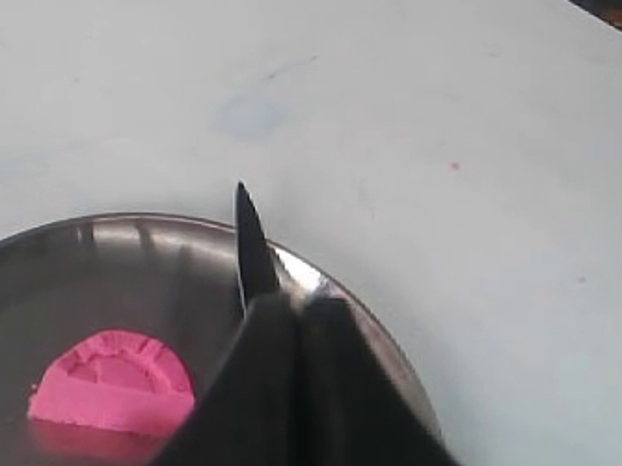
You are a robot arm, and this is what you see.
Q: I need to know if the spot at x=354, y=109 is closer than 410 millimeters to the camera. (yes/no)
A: No.
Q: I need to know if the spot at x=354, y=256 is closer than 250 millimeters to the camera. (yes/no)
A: No.
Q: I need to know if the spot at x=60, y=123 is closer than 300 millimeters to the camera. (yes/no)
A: No.
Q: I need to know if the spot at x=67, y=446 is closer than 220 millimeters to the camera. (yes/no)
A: No.
